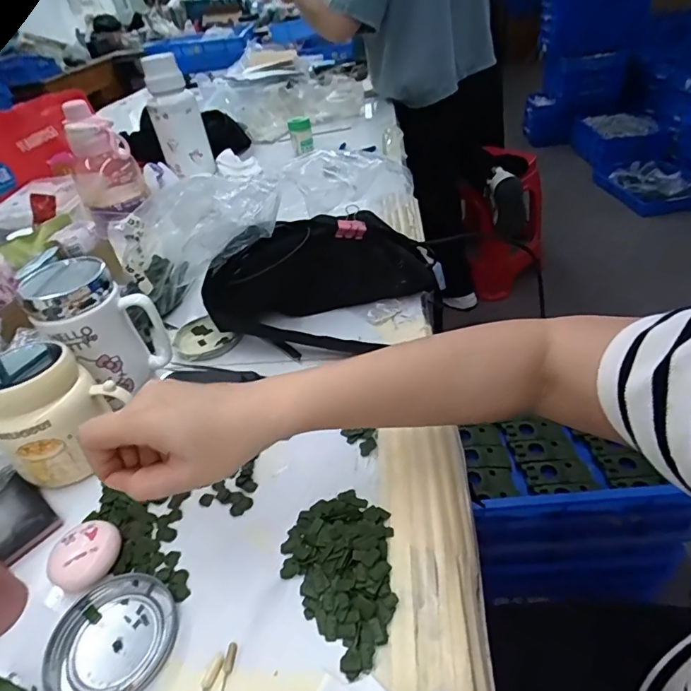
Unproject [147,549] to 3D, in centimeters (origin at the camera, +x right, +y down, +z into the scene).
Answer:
(-14.9, 15.3, 36.1)

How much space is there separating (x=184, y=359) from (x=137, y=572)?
24.5 centimetres

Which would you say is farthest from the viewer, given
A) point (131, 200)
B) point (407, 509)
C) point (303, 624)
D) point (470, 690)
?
point (131, 200)

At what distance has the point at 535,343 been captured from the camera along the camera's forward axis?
1.140 ft

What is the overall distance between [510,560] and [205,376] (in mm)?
611

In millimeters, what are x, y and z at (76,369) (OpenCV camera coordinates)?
(-230, 21, 411)

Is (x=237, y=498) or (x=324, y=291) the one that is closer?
(x=237, y=498)

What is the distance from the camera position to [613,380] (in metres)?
0.28

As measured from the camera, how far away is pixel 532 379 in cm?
34.1

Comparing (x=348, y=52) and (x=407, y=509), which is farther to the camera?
(x=348, y=52)

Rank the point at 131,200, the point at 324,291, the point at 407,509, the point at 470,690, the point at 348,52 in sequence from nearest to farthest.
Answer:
the point at 470,690
the point at 407,509
the point at 324,291
the point at 131,200
the point at 348,52

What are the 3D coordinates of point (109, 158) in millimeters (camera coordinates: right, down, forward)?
(-368, -292, 750)

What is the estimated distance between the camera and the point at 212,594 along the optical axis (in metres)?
0.33

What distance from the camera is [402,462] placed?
0.38 metres

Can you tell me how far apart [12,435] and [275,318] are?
0.29m

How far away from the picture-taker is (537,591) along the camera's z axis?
0.86 m

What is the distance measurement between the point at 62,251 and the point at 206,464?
1.464 ft

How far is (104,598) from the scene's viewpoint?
333 millimetres

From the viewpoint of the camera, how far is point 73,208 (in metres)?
0.80

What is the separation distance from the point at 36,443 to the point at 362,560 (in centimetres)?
27.1

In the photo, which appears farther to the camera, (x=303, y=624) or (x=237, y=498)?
(x=237, y=498)

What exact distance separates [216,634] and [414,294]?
0.39 metres

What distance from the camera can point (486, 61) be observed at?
4.395 ft
